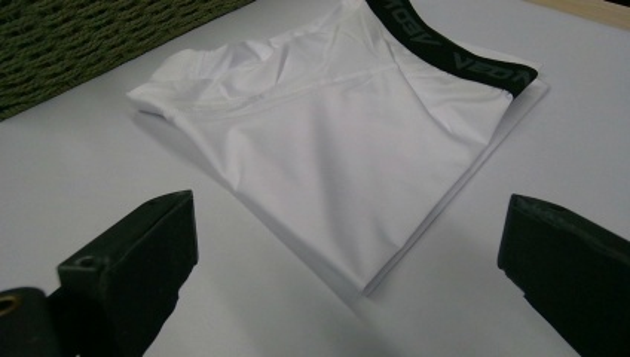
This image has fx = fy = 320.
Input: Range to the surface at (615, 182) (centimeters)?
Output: 18.6
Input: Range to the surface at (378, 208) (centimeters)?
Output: 17.9
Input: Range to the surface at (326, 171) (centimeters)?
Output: 19.6
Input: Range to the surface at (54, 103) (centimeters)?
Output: 27.3
